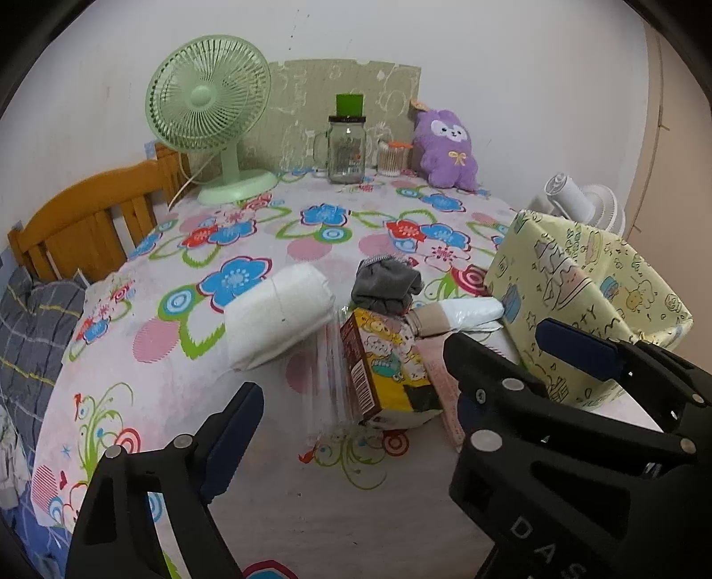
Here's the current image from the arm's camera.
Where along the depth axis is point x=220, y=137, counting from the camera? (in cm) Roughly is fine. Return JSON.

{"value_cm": 34}

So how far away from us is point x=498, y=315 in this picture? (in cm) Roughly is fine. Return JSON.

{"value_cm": 23}

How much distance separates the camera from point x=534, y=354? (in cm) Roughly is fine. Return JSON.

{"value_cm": 18}

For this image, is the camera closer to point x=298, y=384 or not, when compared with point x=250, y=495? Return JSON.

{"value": false}

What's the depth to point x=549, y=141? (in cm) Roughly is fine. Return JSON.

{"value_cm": 58}

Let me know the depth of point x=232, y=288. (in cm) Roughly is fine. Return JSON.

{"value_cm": 26}

